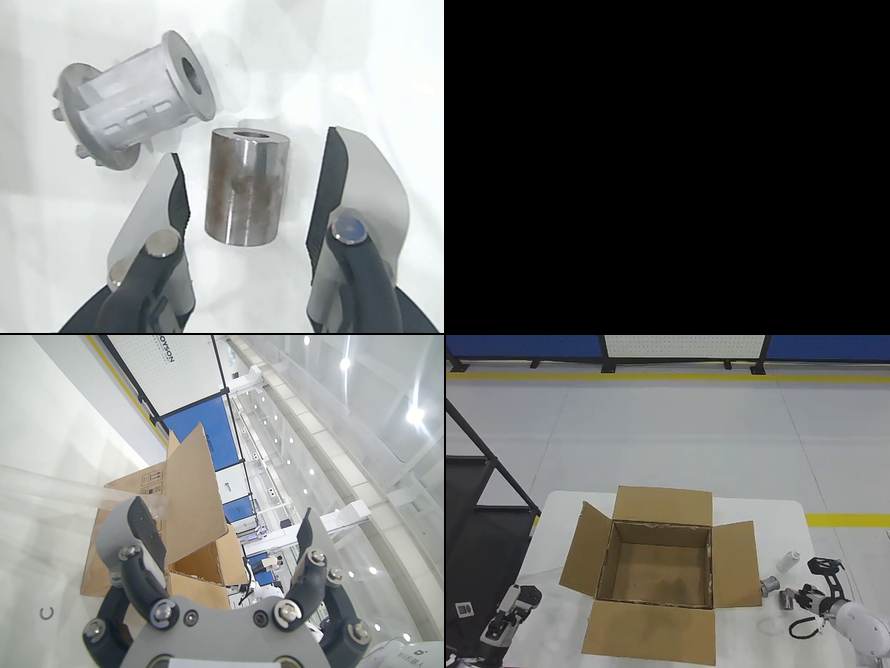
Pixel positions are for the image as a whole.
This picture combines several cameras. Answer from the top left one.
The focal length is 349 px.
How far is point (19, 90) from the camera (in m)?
0.227
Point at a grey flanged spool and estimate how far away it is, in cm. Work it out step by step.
Location: (131, 106)
Edge pixels: (72, 133), (197, 58)
Span in the image = √((197 - 72)² + (133 - 58)²) = 146 px
Physical span ≈ 6.9 cm
Depth = focal length × physical span / span in the image = 349 × 6.9 / 146 = 16.5 cm
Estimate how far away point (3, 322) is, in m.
0.271
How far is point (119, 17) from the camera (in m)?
0.199
